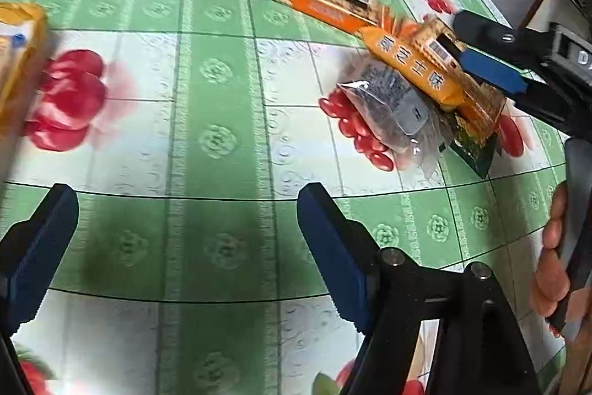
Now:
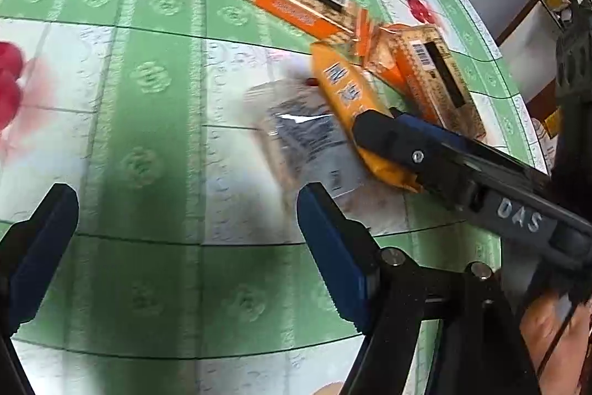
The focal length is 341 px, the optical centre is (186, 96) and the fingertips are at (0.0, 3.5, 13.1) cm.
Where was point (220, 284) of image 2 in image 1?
[291, 233]
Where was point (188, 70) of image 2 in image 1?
[246, 64]
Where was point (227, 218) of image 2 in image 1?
[293, 178]
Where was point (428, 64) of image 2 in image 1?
[445, 58]
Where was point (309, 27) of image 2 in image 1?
[340, 23]
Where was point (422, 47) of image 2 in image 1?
[436, 43]
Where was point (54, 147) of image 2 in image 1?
[140, 130]
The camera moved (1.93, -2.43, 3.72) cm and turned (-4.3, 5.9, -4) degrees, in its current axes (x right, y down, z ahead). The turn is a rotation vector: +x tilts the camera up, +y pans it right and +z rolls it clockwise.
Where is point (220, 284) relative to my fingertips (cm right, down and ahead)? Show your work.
In image 1: (291, 233)
Lens distortion: too large to triangulate
Depth ≈ 14.4 cm
Right of the camera ≈ 1.6 cm
Down from the camera ≈ 9.0 cm
Offset = (right, down, depth) - fingertips = (1.6, 9.0, 14.4) - (0.0, 3.5, 13.1) = (1.6, 5.5, 1.3) cm
If I closed now, would that point be between the fingertips? no
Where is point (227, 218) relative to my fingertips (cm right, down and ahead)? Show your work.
In image 1: (293, 178)
Lens distortion: small
Without the rotation = (293, 178) rotated by (4.3, -5.9, 4) degrees = (249, 155)
Parallax in y = 155 - 218 = -63 px
Pixels from centre = 155 - 96 = 59 px
Depth = (focal length × move down - pixels from centre × move ahead) / parallax = (341 × (-2.43) - 59 × 3.72) / (-63) = (-828.63 - 219.48) / (-63) = -1048.11 / (-63) = 16.6 cm
Right of the camera ≈ 2.1 cm
Down from the camera ≈ 6.3 cm
Offset = (right, down, depth) - fingertips = (2.1, 6.3, 16.6) - (0.0, 3.5, 13.1) = (2.1, 2.8, 3.5) cm
If I closed now, would that point be between the fingertips? no
